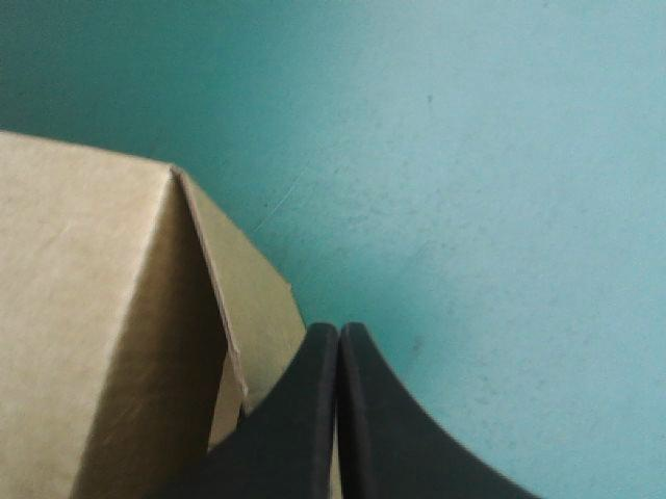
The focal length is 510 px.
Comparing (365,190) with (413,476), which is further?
(365,190)

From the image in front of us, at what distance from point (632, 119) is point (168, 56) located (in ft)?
0.915

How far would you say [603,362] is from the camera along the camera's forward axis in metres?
0.282

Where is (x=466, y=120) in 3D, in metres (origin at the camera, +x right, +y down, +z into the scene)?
(0.079, -0.062, 0.303)

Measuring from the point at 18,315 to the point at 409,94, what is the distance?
0.245 m

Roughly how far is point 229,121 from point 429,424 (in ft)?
0.881

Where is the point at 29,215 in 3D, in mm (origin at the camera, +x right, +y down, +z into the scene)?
(-71, -2, 121)

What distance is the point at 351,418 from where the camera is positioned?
0.277 ft

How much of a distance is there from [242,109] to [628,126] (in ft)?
0.736

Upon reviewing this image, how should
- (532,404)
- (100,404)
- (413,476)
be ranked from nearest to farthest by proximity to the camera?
(413,476) → (100,404) → (532,404)

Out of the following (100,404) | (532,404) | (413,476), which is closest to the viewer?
(413,476)

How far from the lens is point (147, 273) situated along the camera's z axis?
4.76 inches

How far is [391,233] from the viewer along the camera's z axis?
0.987 feet

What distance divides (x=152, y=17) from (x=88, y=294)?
0.871 ft

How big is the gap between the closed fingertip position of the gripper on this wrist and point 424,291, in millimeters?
181

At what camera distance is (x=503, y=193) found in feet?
0.974

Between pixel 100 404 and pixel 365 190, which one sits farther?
pixel 365 190

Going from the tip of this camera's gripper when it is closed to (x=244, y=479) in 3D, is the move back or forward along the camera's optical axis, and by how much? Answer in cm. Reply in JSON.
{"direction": "back", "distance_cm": 6.0}

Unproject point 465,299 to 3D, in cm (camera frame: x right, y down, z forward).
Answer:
(7.6, 4.3, 29.3)

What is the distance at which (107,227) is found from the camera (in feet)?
0.392

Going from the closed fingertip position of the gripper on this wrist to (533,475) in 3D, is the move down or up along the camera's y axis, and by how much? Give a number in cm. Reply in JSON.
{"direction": "down", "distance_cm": 10.3}

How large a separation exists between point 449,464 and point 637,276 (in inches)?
10.49

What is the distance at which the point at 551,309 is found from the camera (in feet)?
0.944

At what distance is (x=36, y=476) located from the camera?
0.110m

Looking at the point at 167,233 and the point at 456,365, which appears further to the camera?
the point at 456,365

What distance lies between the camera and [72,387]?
11.3cm

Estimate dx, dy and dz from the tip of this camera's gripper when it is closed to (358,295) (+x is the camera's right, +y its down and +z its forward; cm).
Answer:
(1.4, 0.9, 17.7)
